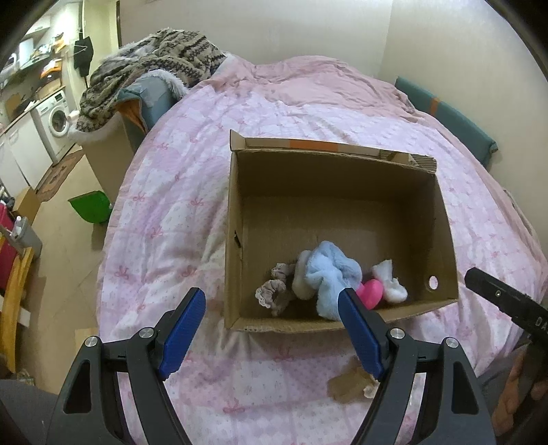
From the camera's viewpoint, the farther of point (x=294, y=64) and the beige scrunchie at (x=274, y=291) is point (x=294, y=64).
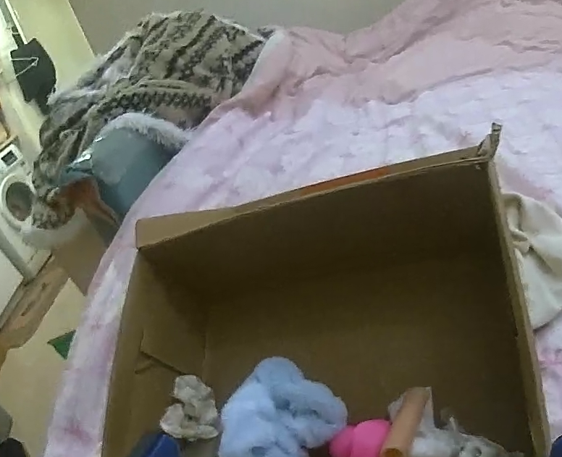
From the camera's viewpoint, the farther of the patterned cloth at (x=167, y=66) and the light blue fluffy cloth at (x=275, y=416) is the patterned cloth.
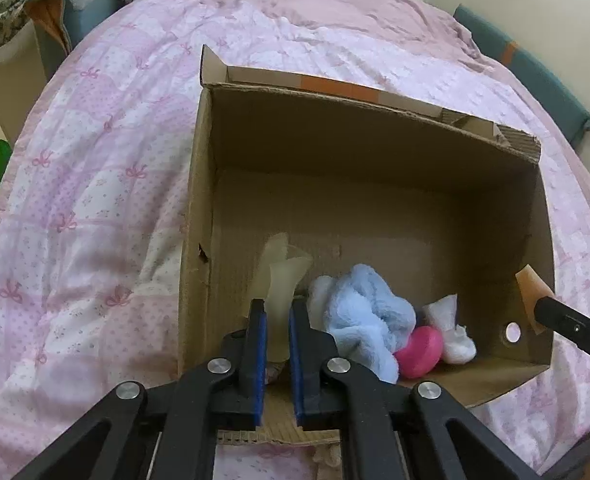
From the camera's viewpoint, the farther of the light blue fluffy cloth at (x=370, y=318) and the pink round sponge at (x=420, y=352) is the pink round sponge.
